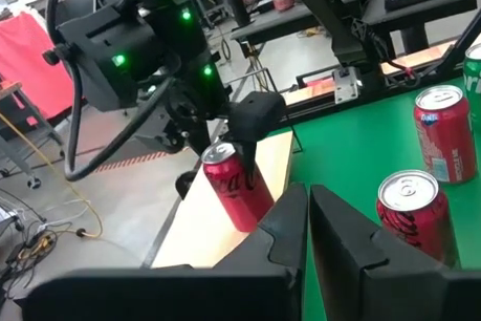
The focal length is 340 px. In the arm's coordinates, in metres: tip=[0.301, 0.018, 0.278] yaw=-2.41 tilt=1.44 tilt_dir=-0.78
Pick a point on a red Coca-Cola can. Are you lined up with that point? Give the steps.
Red Coca-Cola can: pixel (239, 187)
Where the gripper would land if lowered straight down: below the picture
Gap right in the picture ~ -0.121 m
Gap up in the picture ~ 0.250 m
Picture right, in the arm's axes = (cos(yaw), sin(yaw)) = (cos(-2.41), sin(-2.41)) = (-0.744, -0.668)
Picture up, in the arm's axes = (-sin(yaw), cos(yaw)) = (0.668, -0.744)
Move = gap right * picture right + gap up * picture up = -0.121 * (-0.744, -0.668) + 0.250 * (0.668, -0.744) = (0.257, -0.105) m
New position = tip + move = (0.301, 0.018) + (0.257, -0.105) = (0.558, -0.087) m
Distance to move = sqrt(0.257**2 + (-0.105)**2) = 0.278 m
Lined up (within 0.02 m)? 0.278 >= 0.02, so no
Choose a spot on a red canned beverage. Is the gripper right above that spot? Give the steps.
Red canned beverage: pixel (412, 204)
Where the gripper would land if lowered straight down: below the picture
Gap right in the picture ~ 0.055 m
Gap up in the picture ~ 0.151 m
Picture right, in the arm's axes = (cos(yaw), sin(yaw)) = (cos(-2.41), sin(-2.41)) = (-0.744, -0.668)
Picture up, in the arm's axes = (-sin(yaw), cos(yaw)) = (0.668, -0.744)
Move = gap right * picture right + gap up * picture up = 0.055 * (-0.744, -0.668) + 0.151 * (0.668, -0.744) = (0.060, -0.149) m
New position = tip + move = (0.301, 0.018) + (0.060, -0.149) = (0.361, -0.131) m
Distance to move = sqrt(0.060**2 + (-0.149)**2) = 0.161 m
Lined up (within 0.02 m)? 0.161 >= 0.02, so no
